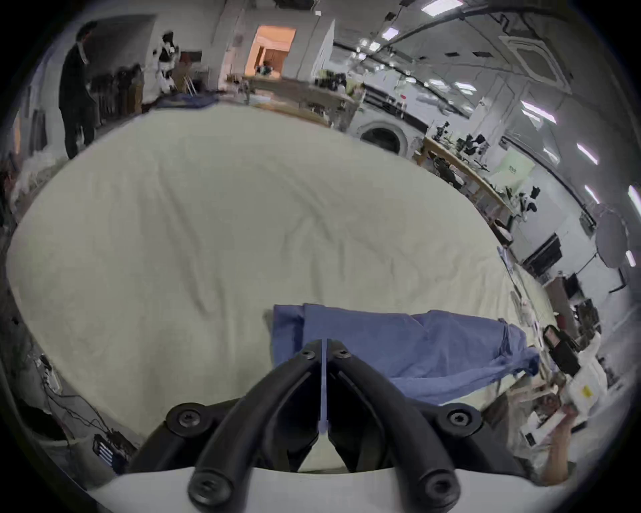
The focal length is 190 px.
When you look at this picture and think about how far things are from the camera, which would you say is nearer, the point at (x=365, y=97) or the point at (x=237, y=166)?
The point at (x=237, y=166) is nearer the lens.
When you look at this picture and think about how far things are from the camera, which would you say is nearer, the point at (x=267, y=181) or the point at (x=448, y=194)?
The point at (x=267, y=181) is nearer the lens.
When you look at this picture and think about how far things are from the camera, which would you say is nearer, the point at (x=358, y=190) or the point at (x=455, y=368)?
The point at (x=455, y=368) is nearer the lens.
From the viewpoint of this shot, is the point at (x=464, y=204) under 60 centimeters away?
nope
